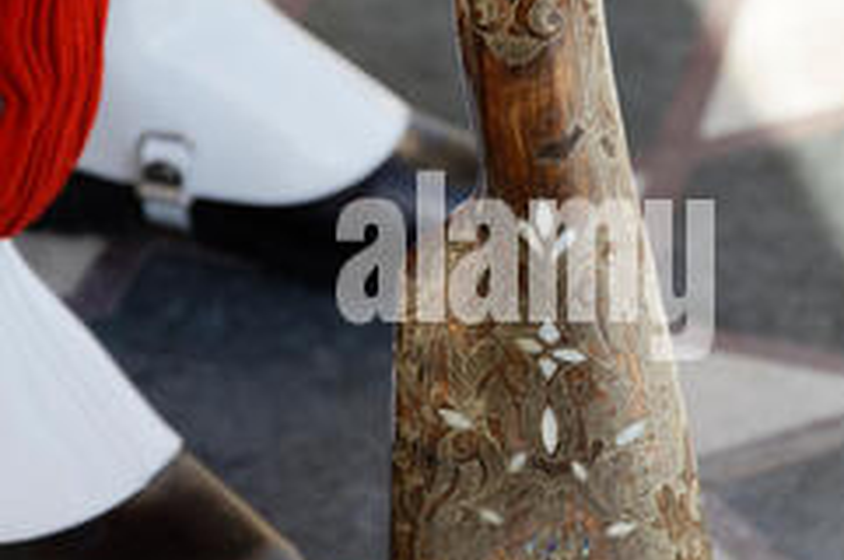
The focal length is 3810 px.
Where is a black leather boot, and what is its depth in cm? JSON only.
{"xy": [264, 225], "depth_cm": 155.2}
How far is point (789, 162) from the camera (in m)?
1.659
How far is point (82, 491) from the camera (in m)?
1.356
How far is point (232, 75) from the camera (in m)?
1.546
